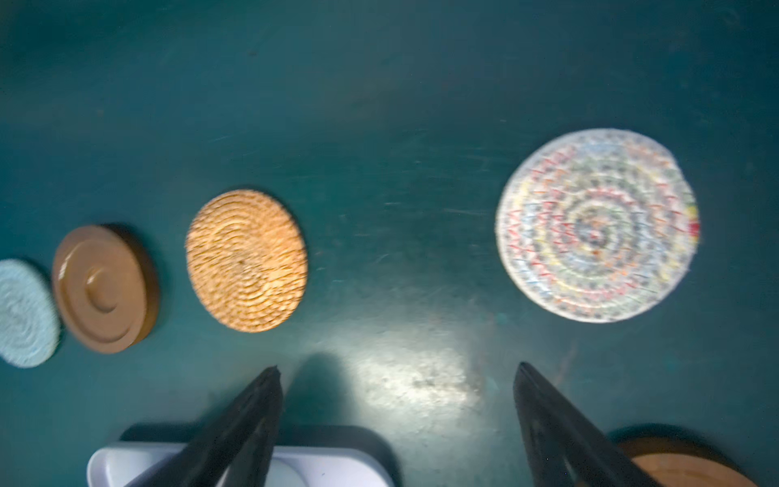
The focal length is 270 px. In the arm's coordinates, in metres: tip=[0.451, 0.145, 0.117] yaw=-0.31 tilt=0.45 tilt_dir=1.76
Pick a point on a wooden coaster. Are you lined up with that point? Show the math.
Wooden coaster: pixel (247, 262)
Going straight down, the gripper lands at: (420, 290)
Error right in the image: about -0.137 m
Error up in the image: about 0.013 m
Image right, in the arm's axes = (cos(yaw), sin(yaw)) = (cos(-0.31), sin(-0.31)) = (0.952, -0.305)
Image up, in the arm's axes = (-sin(yaw), cos(yaw)) = (0.305, 0.952)
Move = error right * image right + error up * image up = -0.137 * (0.952, -0.305) + 0.013 * (0.305, 0.952) = (-0.126, 0.054) m
Target = tip + move = (0.451, 0.145) + (-0.126, 0.054) = (0.325, 0.199) m
Distance to move = sqrt((-0.126)^2 + 0.054^2) = 0.137 m
Lined up (within 0.02 m)? 0.137 >= 0.02, so no
